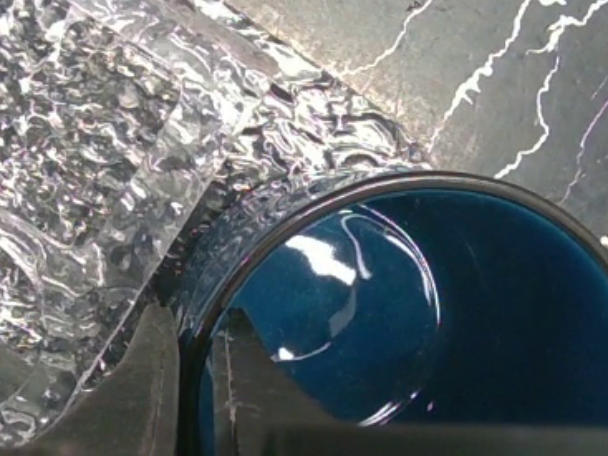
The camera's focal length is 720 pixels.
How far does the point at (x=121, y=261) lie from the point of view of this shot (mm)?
about 206 mm
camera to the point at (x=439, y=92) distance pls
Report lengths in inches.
about 8.6 in
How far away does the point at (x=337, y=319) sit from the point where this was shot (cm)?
about 20.5 cm
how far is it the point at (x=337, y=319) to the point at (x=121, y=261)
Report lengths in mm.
about 64 mm
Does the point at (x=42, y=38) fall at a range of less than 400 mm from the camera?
yes
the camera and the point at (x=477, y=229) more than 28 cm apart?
no
